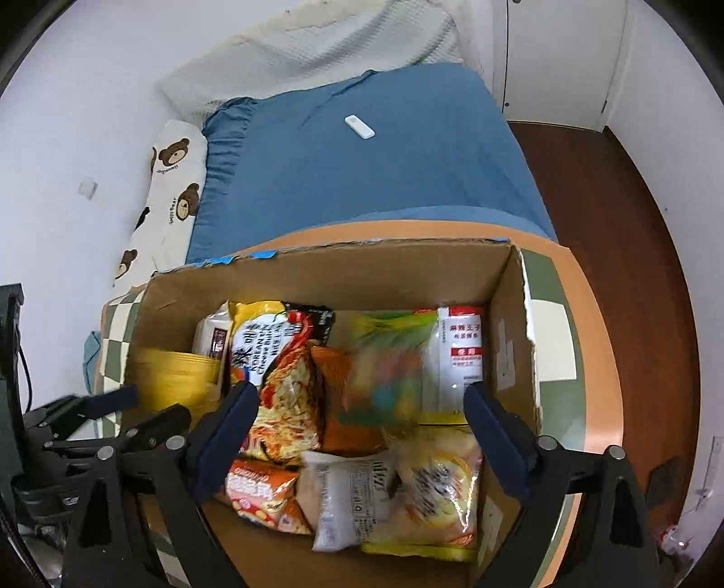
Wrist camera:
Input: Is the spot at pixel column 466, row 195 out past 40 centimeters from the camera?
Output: yes
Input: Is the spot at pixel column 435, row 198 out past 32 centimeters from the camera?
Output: yes
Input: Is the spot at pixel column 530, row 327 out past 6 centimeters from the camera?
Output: yes
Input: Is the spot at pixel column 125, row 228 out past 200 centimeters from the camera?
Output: no
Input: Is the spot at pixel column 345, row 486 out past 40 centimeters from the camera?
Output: no
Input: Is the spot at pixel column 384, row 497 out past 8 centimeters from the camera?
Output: yes
